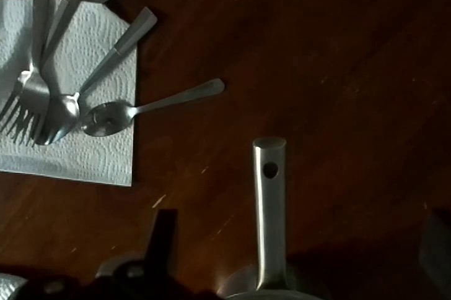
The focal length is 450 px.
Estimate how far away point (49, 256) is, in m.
0.494
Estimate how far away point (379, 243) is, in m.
0.456
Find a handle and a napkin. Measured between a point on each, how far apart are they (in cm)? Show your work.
Handle: at (206, 90), depth ~ 41.6 cm
Napkin: at (82, 158), depth ~ 44.9 cm
Offset across the image ~ 13.8 cm
Depth offset = 44.9 - 41.6 = 3.3 cm
Total distance = sqrt(offset across the image**2 + depth offset**2) = sqrt(13.8**2 + 3.3**2) = 14.2 cm
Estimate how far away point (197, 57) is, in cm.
40.7
